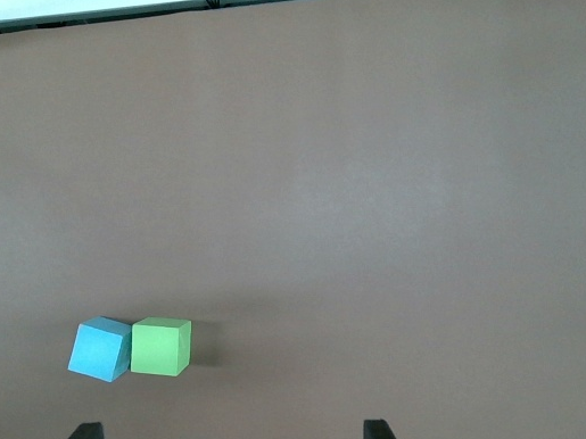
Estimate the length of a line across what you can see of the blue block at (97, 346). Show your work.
Physical size ≈ 6.8 cm
Edge pixels: (75, 341), (129, 355)
Size in the image = √((129 - 75)² + (355 - 341)²) = 56 px
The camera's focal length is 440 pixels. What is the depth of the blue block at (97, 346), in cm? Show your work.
Depth = focal length · physical size / size in the image = 440 · 6.8 / 56 = 53.4 cm
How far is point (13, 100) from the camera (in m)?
0.602
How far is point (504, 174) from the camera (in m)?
0.568
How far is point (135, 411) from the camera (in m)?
0.608
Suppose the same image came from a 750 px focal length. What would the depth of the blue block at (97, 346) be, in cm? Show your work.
Depth = focal length · physical size / size in the image = 750 · 6.8 / 56 = 91.1 cm
